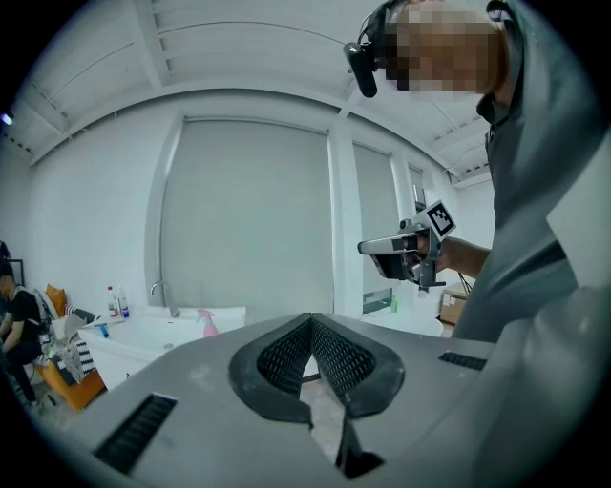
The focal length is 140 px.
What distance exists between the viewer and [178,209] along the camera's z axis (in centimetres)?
95.4

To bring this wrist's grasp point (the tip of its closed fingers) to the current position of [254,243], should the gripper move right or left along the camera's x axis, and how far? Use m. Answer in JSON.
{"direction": "left", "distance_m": 0.438}

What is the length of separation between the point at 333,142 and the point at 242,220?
4.014ft

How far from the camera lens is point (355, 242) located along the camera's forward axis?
1241 mm

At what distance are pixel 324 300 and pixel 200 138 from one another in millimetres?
1971

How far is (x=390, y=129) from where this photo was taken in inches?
54.56

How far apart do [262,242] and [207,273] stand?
1.680 ft

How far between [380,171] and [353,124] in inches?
26.38

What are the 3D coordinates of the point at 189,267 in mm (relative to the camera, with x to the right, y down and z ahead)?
(-944, 193, 967)

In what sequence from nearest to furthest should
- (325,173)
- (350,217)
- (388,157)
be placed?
(350,217) < (325,173) < (388,157)

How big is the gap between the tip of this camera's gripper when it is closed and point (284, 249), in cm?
112.4

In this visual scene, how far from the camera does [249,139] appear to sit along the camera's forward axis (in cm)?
116.6

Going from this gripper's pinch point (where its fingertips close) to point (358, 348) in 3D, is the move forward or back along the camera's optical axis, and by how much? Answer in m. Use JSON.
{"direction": "back", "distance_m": 0.047}

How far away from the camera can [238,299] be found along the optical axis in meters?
1.070

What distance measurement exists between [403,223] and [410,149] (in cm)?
232.8

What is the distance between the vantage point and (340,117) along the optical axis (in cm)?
127.6

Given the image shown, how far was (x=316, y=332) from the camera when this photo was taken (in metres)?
0.100

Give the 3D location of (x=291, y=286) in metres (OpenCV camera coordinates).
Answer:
(-0.132, 0.374, 1.214)

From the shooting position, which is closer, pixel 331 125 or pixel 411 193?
pixel 331 125

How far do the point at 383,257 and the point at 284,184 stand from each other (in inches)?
46.75

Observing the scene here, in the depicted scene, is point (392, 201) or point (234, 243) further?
point (392, 201)

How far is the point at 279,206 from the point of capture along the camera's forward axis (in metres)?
1.223

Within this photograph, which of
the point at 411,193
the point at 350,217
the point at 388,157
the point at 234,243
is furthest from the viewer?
the point at 388,157

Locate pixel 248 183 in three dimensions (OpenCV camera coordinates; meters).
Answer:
(-0.505, -0.523, 1.151)

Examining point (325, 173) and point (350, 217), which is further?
point (325, 173)

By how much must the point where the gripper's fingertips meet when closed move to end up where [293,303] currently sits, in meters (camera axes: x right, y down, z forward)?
(-0.125, 0.477, 1.100)

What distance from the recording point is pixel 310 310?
49.28 inches
